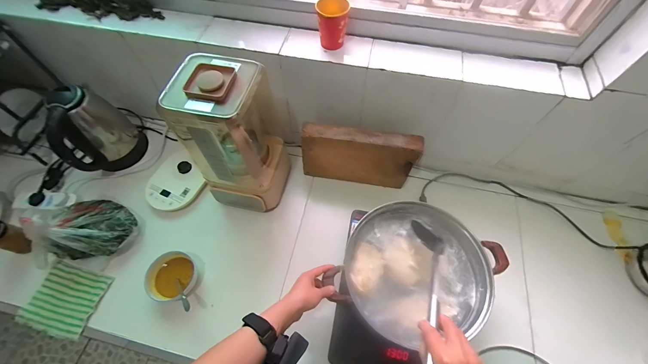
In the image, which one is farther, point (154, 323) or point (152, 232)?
point (152, 232)

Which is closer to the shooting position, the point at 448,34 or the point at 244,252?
the point at 448,34

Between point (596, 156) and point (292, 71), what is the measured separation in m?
0.787

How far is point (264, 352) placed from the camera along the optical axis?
15.97 inches

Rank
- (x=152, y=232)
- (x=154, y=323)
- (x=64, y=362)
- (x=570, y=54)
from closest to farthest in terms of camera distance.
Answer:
(x=570, y=54) → (x=154, y=323) → (x=152, y=232) → (x=64, y=362)

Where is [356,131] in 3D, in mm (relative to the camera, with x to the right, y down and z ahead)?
(82, -127, 689)

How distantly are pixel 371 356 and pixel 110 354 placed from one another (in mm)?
1268

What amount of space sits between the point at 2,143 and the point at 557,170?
1568 millimetres

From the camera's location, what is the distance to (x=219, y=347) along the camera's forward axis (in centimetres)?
38.2

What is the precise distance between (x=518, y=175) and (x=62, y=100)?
1.215 m

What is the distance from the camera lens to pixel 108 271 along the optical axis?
710 millimetres

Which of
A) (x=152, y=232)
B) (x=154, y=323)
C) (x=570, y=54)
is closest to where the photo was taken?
(x=570, y=54)

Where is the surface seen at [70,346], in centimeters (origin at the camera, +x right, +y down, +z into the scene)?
(-110.9, 72.2, 121.4)

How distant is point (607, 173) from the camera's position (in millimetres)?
713

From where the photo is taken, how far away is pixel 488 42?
63.5 cm

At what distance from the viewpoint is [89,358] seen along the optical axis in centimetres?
120.2

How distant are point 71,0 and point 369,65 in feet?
2.656

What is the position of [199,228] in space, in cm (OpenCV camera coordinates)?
(-35.8, 13.4, 79.6)

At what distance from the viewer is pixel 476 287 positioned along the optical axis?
586 millimetres

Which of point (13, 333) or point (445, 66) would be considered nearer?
point (445, 66)

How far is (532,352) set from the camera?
0.632 m

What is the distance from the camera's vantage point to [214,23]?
0.698 m

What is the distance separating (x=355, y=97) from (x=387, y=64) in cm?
11.4
